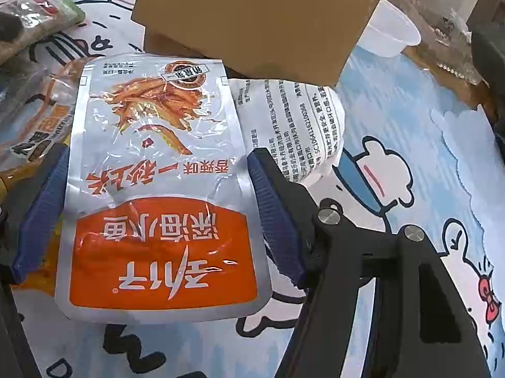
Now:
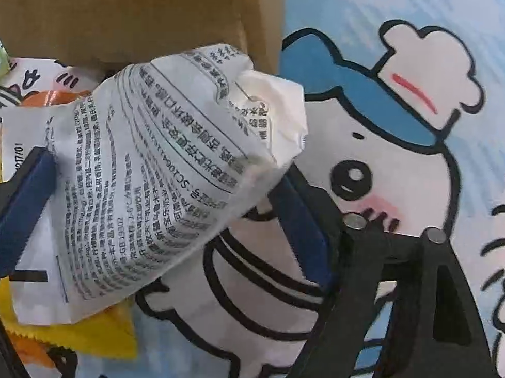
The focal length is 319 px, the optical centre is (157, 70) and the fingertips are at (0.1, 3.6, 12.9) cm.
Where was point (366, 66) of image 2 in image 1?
[351, 153]
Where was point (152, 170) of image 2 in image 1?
[283, 143]
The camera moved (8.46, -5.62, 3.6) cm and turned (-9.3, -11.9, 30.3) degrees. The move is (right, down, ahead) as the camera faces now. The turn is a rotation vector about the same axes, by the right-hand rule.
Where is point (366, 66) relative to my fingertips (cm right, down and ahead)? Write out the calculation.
Same point in image 1: (351, 153)
Lens distortion: too large to triangulate
Estimated depth ≈ 13.0 cm
Right of the camera ≈ 10.1 cm
Down from the camera ≈ -0.2 cm
Offset = (right, down, depth) − fingertips = (10.1, -0.2, 13.0) − (0.1, 3.6, 12.9) = (10.0, -3.8, 0.1) cm
Would the fingertips close on that exact spot? no
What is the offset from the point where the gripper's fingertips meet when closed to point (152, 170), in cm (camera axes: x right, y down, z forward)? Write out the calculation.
Same point in image 1: (283, 143)
Lens distortion: large, but it mostly cancels out here
Corrected for the turn = (283, 143) rotated by (9.3, 11.9, -30.3) degrees = (373, -2)
Disparity in x = 373 − 152 = 221 px
Pixels from centre = 373 − 157 = 216 px
Depth = (focal length × move right − pixels from centre × move ahead) ÷ disparity = (319 × 8.46 − 216 × 3.6) ÷ 221 = (2698.74 − 777.6) ÷ 221 = 1921.14 ÷ 221 = 8.7 cm
Right of the camera = (x − centre x) × depth ÷ focal length = (152 − 157) × 8.7 ÷ 319 = -0.1 cm
Down from the camera = (y − centre y) × depth ÷ focal length = (170 − 70) × 8.7 ÷ 319 = 2.7 cm
Offset = (right, down, depth) − fingertips = (-0.1, 2.7, 8.7) − (0.1, 3.6, 12.9) = (-0.2, -0.9, -4.2) cm
Would the fingertips close on that exact spot? no
